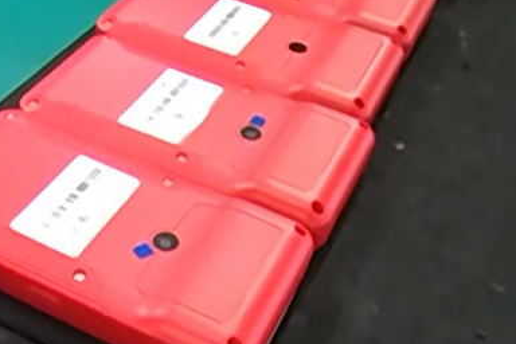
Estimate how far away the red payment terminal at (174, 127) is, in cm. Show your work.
Opposite edges: (66, 60), (353, 188)
Real size ≈ 11.6 cm
Size in the image = √((353 - 66)² + (188 - 60)²) = 314 px
Focal length ≈ 840 px
Depth = focal length · real size / size in the image = 840 · 11.6 / 314 = 31.0 cm
